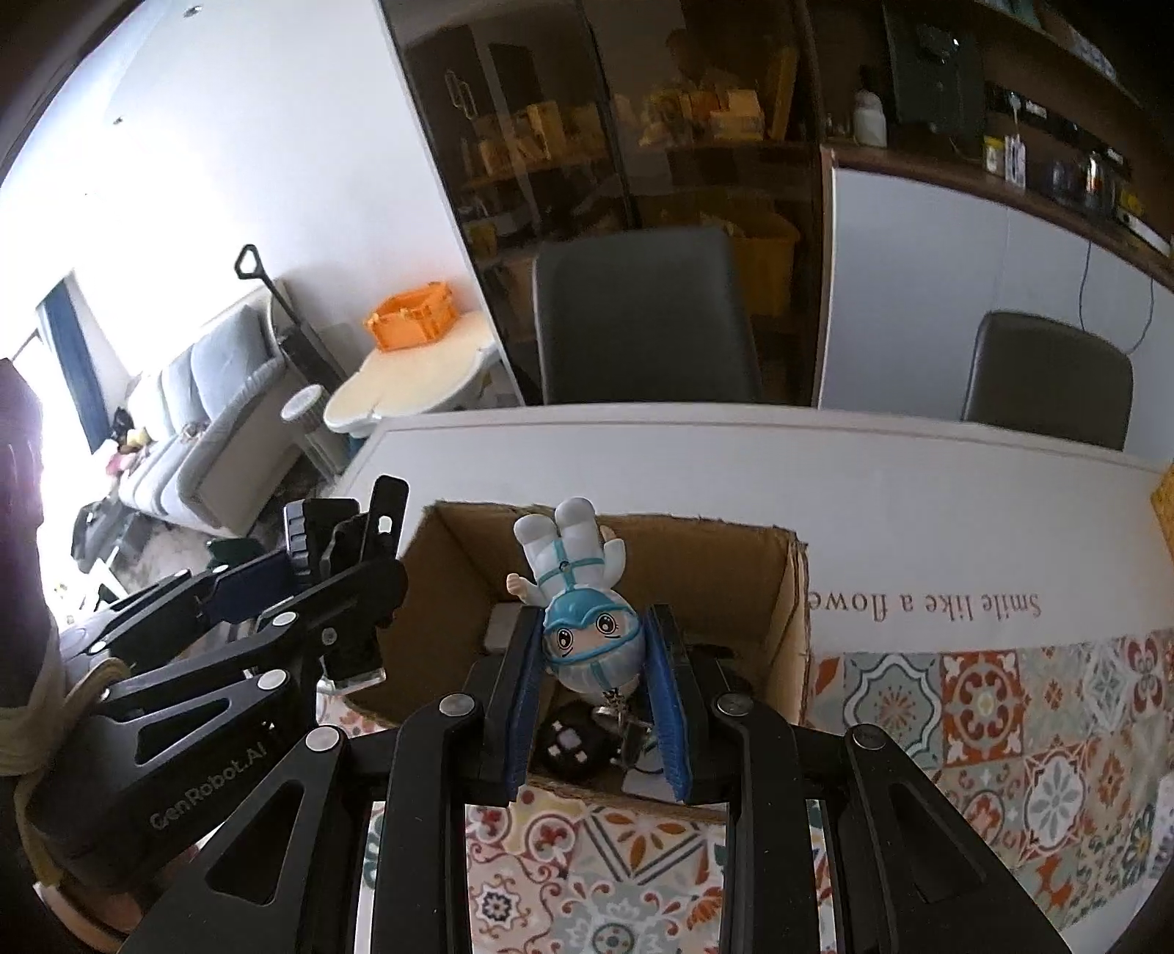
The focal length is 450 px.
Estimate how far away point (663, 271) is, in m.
0.708
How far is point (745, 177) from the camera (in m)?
0.760
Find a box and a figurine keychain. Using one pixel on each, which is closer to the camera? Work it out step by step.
Box: at (731, 584), depth ≈ 26.8 cm
Figurine keychain: at (593, 634), depth ≈ 10.4 cm
Depths: 10.4 < 26.8
Closer to the camera: figurine keychain
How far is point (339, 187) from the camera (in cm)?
113.3
